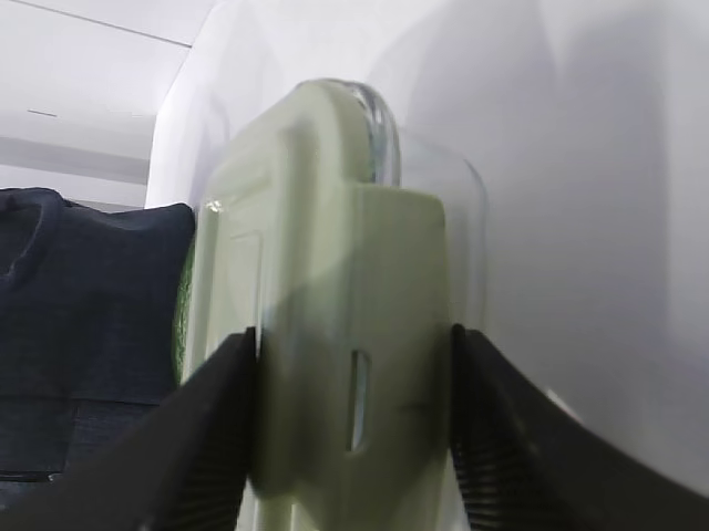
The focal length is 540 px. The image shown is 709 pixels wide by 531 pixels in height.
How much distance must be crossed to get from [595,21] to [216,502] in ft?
0.41

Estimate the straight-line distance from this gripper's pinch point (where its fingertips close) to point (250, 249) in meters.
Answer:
0.04

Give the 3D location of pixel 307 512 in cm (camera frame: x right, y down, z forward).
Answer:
(-0.9, 4.7, 9.7)

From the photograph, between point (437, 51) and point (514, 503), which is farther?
point (437, 51)

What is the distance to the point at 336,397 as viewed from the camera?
0.313ft

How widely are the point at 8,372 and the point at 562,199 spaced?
35.1 centimetres

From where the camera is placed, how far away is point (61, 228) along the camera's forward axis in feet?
1.24

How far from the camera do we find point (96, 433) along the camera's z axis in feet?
1.20

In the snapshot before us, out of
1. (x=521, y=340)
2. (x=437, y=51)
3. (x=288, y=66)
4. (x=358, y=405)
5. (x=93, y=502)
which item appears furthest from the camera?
(x=288, y=66)

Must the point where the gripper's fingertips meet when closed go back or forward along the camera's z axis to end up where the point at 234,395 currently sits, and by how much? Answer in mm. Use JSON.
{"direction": "back", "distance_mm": 29}

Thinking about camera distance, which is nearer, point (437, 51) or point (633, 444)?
point (633, 444)

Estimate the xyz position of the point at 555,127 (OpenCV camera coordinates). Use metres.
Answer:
(0.048, -0.029, 0.133)

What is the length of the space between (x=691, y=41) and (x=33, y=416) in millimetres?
393

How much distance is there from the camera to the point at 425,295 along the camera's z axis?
105 mm

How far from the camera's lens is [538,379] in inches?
5.01

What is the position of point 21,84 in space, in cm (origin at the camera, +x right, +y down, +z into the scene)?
(-50.4, -24.2, 82.3)

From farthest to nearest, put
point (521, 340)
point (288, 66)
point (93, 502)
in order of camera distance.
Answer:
1. point (288, 66)
2. point (521, 340)
3. point (93, 502)

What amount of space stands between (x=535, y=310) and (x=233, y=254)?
79 mm

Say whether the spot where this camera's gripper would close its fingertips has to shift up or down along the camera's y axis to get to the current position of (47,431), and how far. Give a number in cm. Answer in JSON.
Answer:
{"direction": "down", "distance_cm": 9.5}

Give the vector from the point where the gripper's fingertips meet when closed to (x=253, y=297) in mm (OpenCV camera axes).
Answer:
(-23, -13, 7)

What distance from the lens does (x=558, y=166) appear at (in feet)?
0.43

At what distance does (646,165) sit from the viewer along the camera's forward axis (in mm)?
110

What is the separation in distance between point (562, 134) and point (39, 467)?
1.231 feet

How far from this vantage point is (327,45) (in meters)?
0.27

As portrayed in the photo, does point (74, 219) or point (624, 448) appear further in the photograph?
point (74, 219)

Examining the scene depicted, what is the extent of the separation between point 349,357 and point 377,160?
40mm

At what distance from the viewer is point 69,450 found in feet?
1.19
